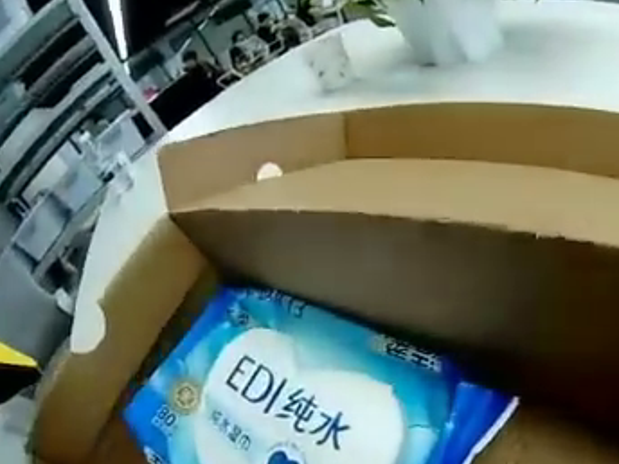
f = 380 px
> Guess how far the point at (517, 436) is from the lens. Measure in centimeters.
10.9 cm
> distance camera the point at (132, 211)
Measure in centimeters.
71.3 cm
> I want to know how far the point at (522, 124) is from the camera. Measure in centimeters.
19.5 cm
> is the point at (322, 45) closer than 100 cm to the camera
yes
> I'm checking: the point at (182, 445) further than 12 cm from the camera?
yes
